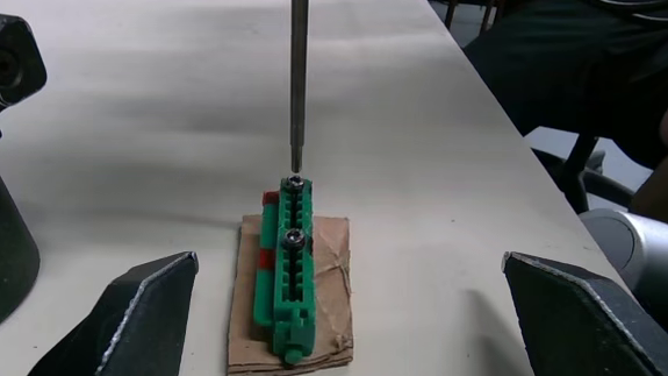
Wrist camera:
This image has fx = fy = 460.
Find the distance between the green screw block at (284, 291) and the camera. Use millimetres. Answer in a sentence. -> Measured from the camera, the green screw block at (284, 291) is 96 millimetres away.
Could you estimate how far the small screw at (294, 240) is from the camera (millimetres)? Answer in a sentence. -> The z-distance from the camera to the small screw at (294, 240) is 102 millimetres.
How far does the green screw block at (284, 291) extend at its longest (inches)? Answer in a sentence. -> Judging from the image, the green screw block at (284, 291) is about 1.6 inches long.
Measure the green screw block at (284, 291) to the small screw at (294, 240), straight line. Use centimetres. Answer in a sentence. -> Measured in 3D, the distance from the green screw block at (284, 291) to the small screw at (294, 240) is 1.2 centimetres.
